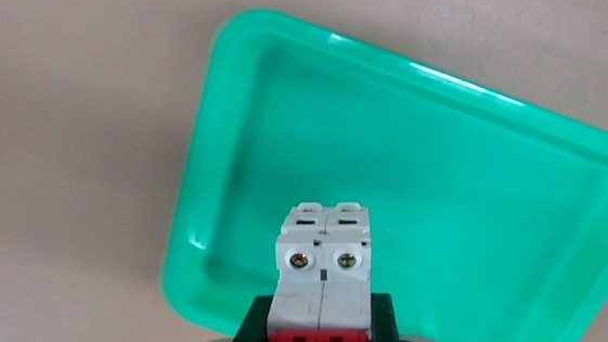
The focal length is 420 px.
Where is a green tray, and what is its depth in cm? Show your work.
Location: (514, 211)
Edge pixels: (189, 151), (607, 297)
Size in pixels = sqrt((607 - 189)^2 + (297 - 151)^2) = 443 px
True size: about 32.7 cm
Distance from the camera = focal length * true size / size in pixels = 420 * 32.7 / 443 = 31.0 cm
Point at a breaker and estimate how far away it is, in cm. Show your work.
Location: (319, 318)
Edge pixels: (268, 313), (369, 311)
Size in pixels = sqrt((369 - 268)^2 + (313 - 311)^2) = 101 px
True size: about 3.4 cm
Distance from the camera = focal length * true size / size in pixels = 420 * 3.4 / 101 = 14.1 cm
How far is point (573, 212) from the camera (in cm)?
32.0
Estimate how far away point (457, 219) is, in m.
0.331
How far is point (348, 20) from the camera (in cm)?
29.3
